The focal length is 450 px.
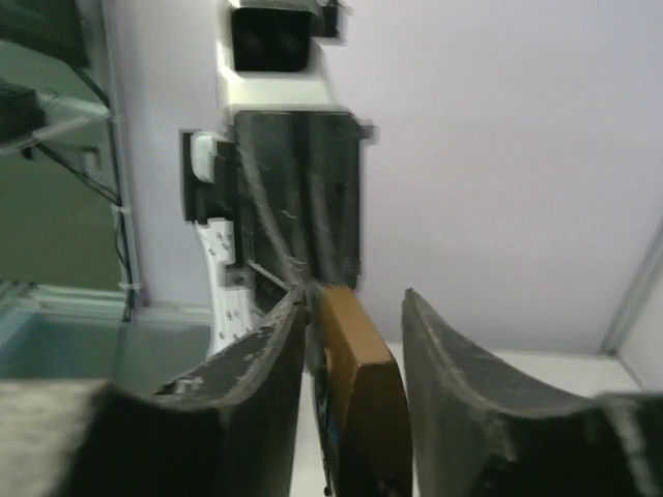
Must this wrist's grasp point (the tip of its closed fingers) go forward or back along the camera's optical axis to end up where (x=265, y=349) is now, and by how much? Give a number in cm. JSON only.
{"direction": "back", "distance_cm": 5.5}

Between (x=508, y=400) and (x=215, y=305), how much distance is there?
547 mm

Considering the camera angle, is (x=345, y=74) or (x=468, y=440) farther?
(x=345, y=74)

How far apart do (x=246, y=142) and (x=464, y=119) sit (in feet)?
2.06

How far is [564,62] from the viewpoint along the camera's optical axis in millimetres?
693

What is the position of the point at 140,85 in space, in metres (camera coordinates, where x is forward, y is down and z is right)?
(0.715, -0.255, -0.298)

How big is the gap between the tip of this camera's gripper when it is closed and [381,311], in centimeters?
79.4

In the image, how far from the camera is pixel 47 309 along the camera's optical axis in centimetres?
87.2

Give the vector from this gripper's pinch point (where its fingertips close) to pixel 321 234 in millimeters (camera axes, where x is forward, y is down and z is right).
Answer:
(41, -23, -12)

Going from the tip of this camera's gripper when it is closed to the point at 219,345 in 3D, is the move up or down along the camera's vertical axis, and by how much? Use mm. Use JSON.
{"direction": "down", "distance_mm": 106}

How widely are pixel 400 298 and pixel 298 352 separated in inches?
32.06

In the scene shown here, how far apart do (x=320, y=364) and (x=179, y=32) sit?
68.0 centimetres

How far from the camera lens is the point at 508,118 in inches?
29.13

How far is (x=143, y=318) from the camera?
0.87 meters

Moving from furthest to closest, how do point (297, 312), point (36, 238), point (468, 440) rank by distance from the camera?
point (36, 238) > point (297, 312) > point (468, 440)

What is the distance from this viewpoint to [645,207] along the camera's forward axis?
2.651 feet

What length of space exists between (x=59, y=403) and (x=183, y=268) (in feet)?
2.89

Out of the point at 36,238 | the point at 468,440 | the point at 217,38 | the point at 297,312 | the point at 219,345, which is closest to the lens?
the point at 468,440

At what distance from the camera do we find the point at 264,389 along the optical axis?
0.257 feet

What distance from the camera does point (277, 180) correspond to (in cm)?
19.9

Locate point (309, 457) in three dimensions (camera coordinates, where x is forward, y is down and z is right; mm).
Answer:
(643, 300, -31)

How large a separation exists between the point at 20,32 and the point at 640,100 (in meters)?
0.95

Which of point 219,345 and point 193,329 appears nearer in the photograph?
point 219,345

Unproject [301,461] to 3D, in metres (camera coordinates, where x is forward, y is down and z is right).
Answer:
(0.637, 0.303, -0.041)

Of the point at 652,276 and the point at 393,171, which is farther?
the point at 652,276

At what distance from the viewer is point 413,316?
0.12 metres

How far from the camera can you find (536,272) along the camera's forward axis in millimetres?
883
